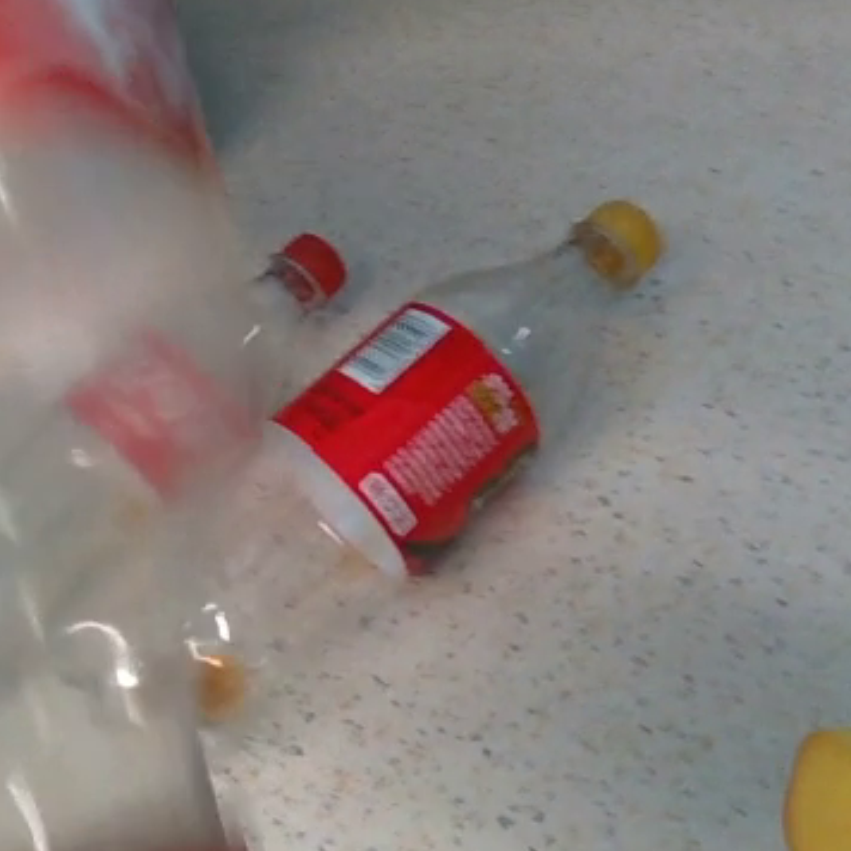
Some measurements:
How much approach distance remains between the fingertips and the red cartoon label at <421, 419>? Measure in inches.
7.6 in along the approach axis.

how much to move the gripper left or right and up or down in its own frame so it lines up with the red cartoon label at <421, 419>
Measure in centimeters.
It's 3.4 cm to the right and 5.1 cm down.

